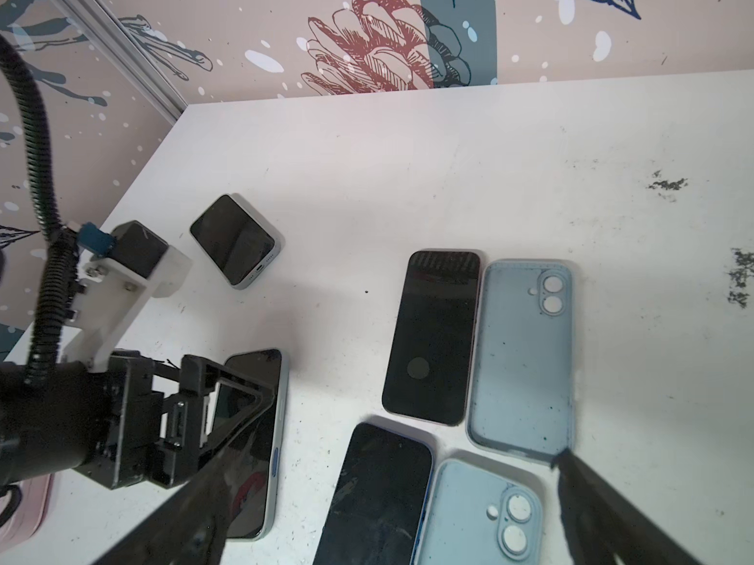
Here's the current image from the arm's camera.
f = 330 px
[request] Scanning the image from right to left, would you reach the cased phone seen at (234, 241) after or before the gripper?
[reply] After.
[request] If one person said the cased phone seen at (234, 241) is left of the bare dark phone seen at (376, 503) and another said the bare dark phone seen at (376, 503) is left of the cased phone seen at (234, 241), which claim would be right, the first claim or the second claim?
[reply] The first claim.
